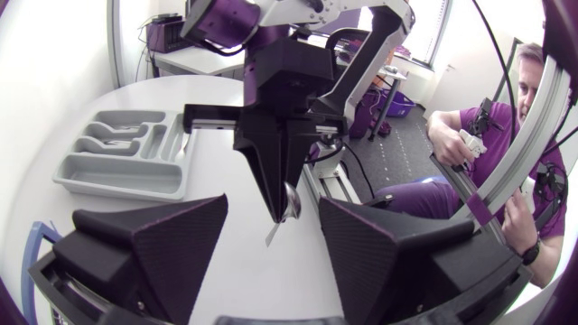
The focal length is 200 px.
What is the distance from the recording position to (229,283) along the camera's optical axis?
26.0 centimetres

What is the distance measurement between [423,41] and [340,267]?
3916mm

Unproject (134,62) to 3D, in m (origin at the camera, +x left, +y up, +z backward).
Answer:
(0.985, 0.568, -1.032)

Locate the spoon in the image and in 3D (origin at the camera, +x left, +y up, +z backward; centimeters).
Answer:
(289, 203), at (-0.7, -4.7, -16.6)

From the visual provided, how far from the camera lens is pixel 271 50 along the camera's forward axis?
141 millimetres

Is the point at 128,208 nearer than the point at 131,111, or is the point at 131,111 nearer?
the point at 128,208

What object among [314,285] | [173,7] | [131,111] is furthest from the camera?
[173,7]

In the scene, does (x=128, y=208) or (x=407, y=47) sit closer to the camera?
(x=128, y=208)

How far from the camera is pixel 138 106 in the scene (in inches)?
22.90

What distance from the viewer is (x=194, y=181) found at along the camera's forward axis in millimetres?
400

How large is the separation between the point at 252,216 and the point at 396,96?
9.703 feet

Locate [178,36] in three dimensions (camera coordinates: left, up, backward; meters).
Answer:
(0.648, 0.702, -1.045)

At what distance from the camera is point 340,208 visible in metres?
0.08

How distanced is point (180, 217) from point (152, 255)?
0.02 metres

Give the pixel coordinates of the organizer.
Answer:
[118,184]

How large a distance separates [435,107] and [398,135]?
139.7cm

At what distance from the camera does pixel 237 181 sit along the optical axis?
0.42 metres

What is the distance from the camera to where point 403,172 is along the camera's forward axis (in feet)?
5.38

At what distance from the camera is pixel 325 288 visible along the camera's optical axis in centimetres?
27.4
